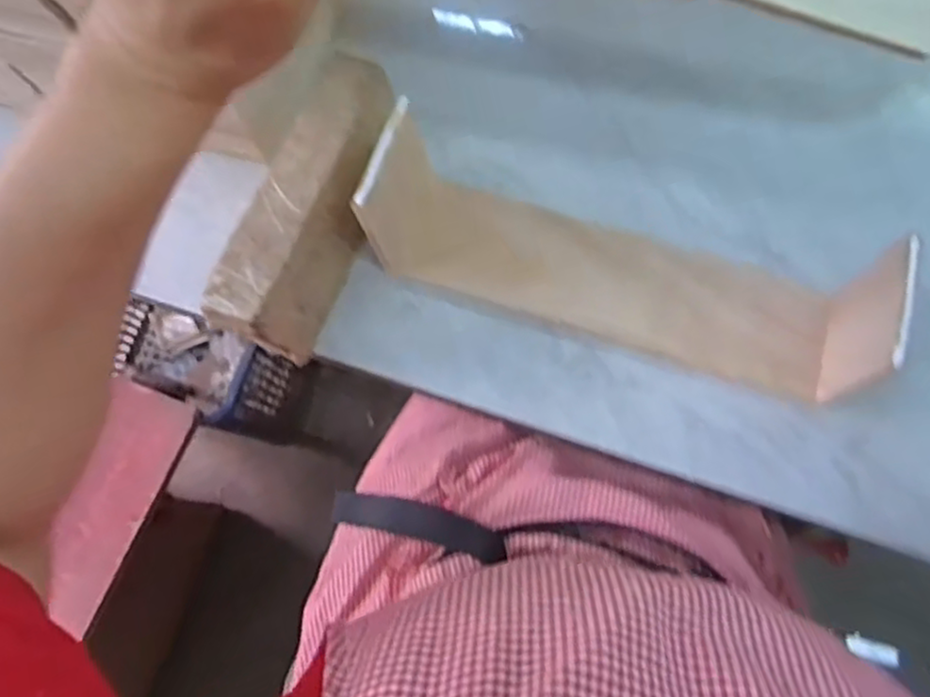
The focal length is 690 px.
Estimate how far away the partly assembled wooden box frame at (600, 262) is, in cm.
48.2
